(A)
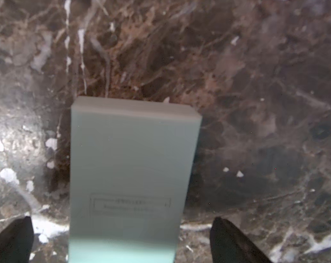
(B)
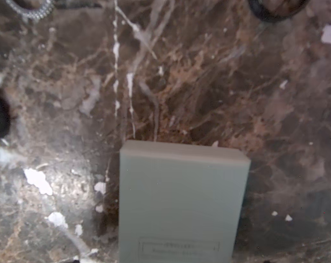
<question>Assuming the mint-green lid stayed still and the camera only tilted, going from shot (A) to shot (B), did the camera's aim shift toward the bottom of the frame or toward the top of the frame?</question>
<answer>toward the top of the frame</answer>
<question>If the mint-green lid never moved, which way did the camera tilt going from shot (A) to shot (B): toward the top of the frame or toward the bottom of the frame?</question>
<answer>toward the top of the frame</answer>
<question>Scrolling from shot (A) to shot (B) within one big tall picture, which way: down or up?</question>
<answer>up</answer>
